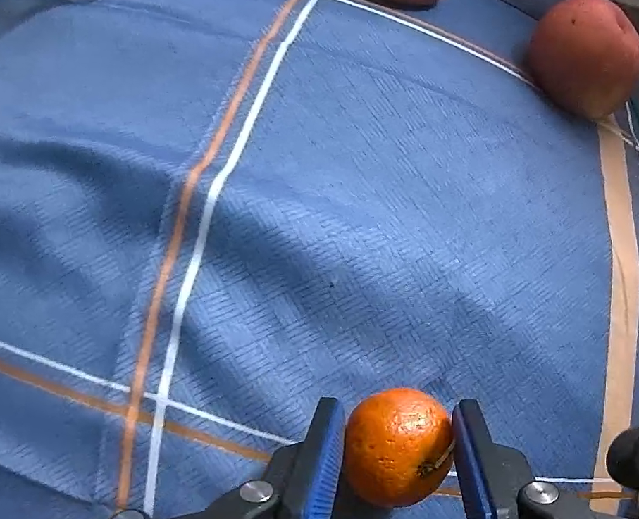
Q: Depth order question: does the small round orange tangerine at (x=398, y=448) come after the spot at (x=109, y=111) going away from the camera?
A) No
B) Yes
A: A)
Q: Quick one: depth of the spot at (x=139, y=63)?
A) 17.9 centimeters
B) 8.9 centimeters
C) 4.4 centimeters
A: A)
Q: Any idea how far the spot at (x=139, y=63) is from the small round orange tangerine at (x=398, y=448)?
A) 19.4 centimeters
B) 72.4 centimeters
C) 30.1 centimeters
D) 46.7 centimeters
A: A)
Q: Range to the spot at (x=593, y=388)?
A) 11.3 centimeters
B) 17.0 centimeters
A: B)
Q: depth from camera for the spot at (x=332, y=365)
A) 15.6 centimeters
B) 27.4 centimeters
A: A)
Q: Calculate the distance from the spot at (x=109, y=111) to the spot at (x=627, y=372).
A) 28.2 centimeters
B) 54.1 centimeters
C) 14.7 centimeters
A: A)
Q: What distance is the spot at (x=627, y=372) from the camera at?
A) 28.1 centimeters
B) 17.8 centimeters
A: B)
